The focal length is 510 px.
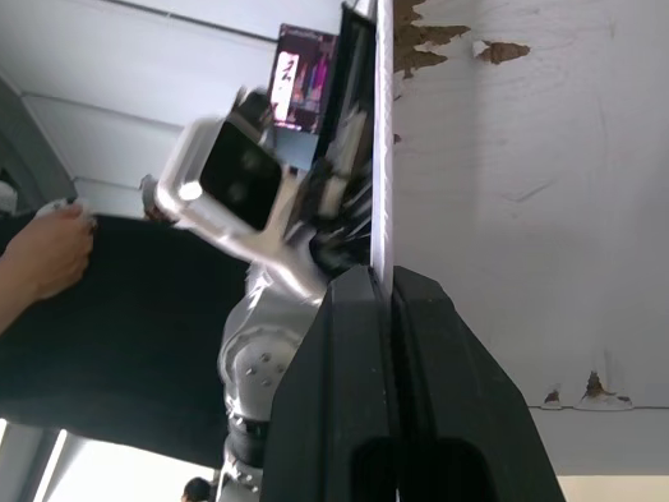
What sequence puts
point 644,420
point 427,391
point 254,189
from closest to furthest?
1. point 427,391
2. point 644,420
3. point 254,189

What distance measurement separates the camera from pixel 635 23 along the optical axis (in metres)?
0.117

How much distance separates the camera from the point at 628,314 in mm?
108

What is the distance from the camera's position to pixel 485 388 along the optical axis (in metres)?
0.066

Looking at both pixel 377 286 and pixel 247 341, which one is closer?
pixel 377 286

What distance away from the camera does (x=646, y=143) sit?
0.374ft

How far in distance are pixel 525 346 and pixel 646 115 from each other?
0.201ft

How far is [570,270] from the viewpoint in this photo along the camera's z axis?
109 millimetres

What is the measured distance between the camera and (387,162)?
0.089 meters

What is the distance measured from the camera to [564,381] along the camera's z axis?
0.357ft

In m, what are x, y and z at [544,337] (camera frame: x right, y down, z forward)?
(0.045, 0.019, 0.109)

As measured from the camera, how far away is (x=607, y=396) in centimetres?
10.9

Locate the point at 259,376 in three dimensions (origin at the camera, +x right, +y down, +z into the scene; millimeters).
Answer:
(-42, 71, 288)

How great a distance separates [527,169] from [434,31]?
4.0 cm

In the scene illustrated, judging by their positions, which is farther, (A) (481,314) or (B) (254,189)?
(B) (254,189)

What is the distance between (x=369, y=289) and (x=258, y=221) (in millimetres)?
145

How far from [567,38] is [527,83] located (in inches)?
0.59

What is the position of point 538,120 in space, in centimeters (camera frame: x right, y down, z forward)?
(4.7, -3.0, 11.6)

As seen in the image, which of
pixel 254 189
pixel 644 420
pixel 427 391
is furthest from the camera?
pixel 254 189

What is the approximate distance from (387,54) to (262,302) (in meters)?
0.204

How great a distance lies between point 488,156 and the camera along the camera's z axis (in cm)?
11.2

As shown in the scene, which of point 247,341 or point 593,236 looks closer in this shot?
point 593,236

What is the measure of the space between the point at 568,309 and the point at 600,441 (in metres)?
0.029
